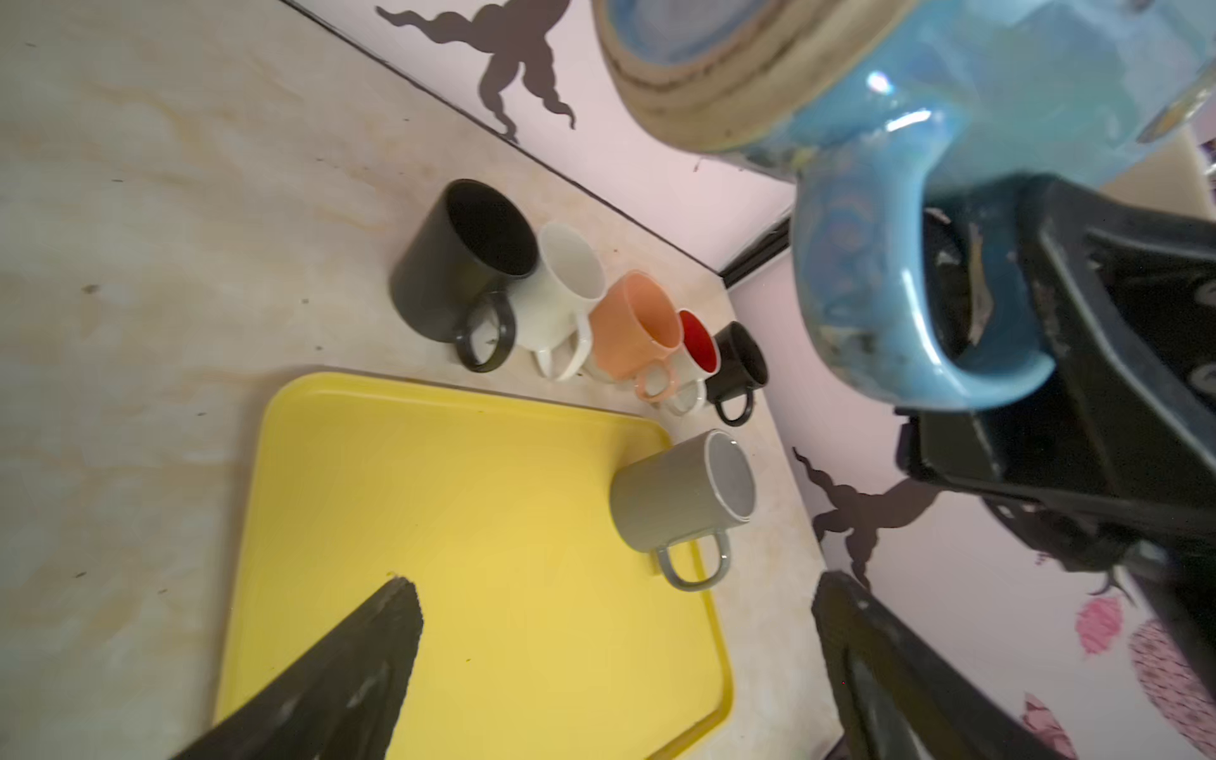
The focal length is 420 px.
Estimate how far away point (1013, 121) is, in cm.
7.3
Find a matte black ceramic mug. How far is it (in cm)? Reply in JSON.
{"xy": [445, 257], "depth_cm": 29.4}
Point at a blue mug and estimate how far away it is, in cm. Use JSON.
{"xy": [1078, 67], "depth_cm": 6.6}
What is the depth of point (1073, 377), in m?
0.092
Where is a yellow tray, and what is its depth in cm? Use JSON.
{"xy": [441, 486], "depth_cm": 30.1}
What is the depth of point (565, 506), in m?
0.369
